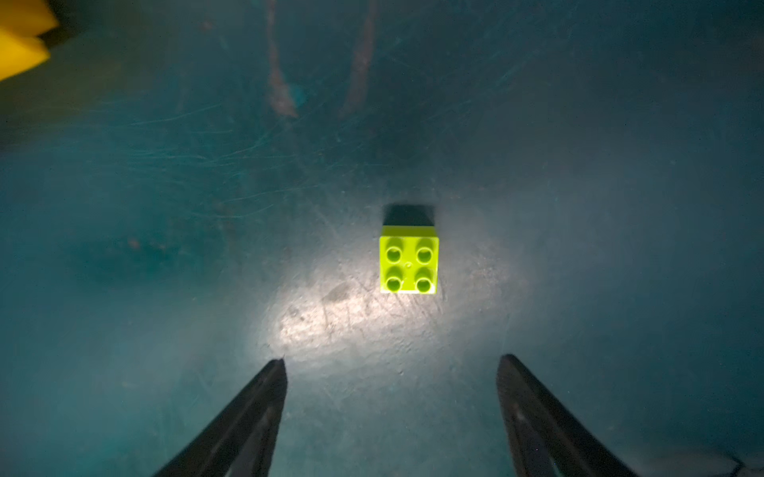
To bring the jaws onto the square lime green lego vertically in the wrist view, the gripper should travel 1.9cm up.
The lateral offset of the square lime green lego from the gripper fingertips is 0.9cm right.
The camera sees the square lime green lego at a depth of 14.1cm.
